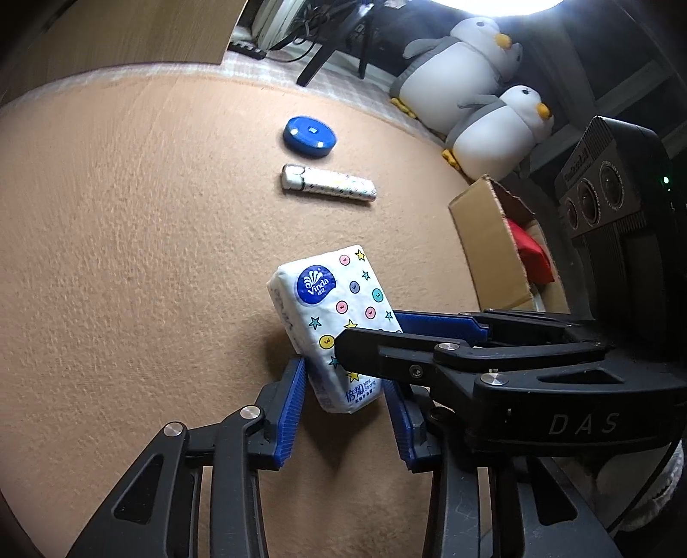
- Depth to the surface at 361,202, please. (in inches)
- 8.7in
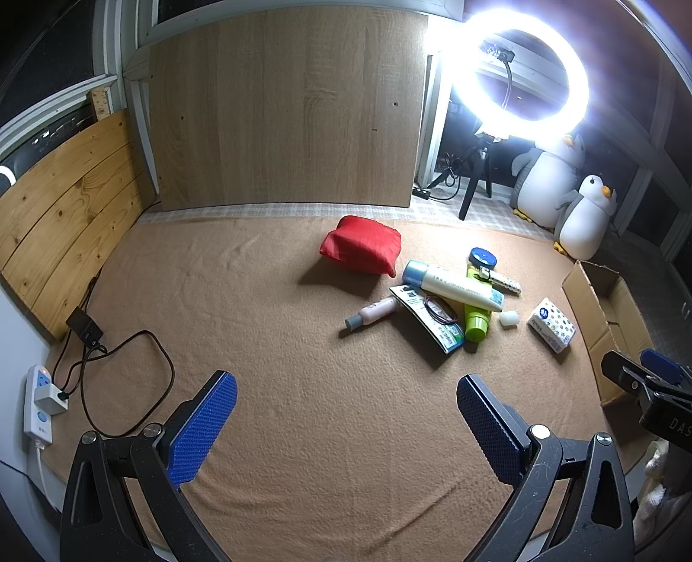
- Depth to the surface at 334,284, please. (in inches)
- 14.4in
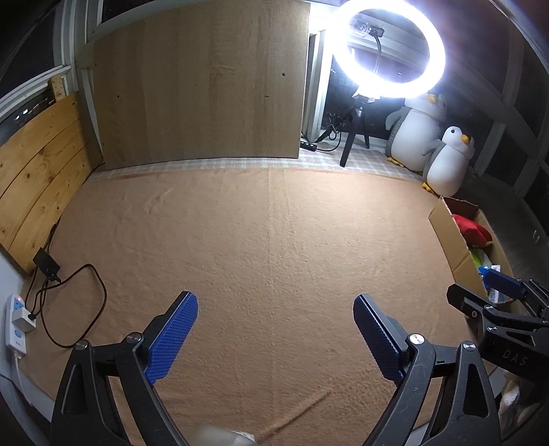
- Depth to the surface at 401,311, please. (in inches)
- 10.1in
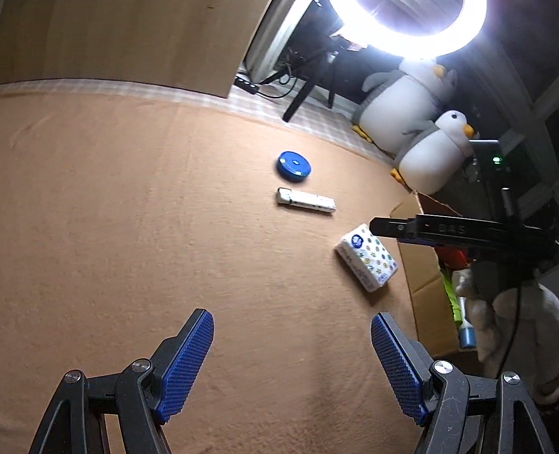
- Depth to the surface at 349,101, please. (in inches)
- 23.6in
